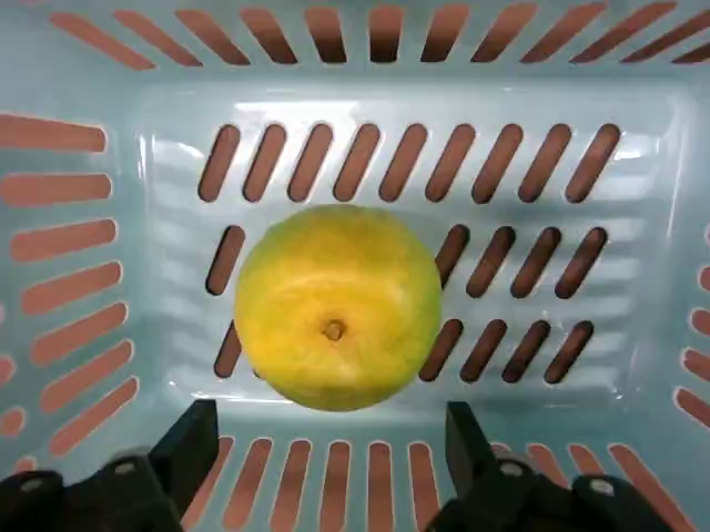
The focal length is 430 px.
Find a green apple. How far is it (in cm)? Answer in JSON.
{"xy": [338, 307], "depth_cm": 14.6}
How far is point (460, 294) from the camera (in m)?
0.214
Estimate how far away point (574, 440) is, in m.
0.211
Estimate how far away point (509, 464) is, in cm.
9.9
